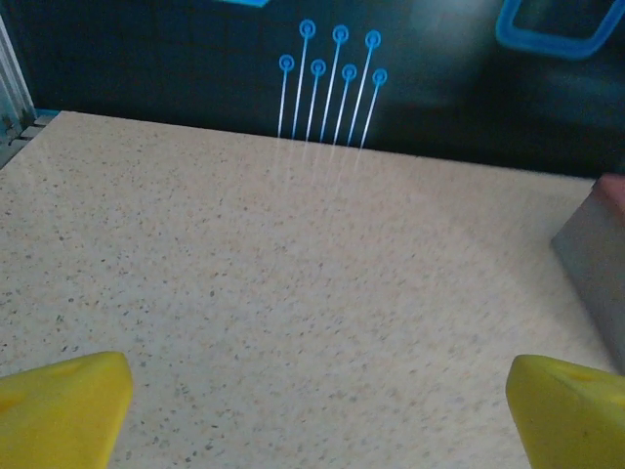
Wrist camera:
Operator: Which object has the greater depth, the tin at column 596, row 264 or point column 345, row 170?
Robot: When the tin at column 596, row 264 and point column 345, row 170 are compared by camera distance, the farther is point column 345, row 170.
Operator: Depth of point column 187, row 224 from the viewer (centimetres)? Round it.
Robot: From where the picture was taken, point column 187, row 224 is about 35 cm away.
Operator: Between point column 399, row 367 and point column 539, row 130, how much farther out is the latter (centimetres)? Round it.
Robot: The depth gap between point column 399, row 367 and the farther point column 539, row 130 is 23 cm.
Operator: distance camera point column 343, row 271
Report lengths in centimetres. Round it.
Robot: The distance from the camera to point column 343, row 271 comes out to 34 cm.
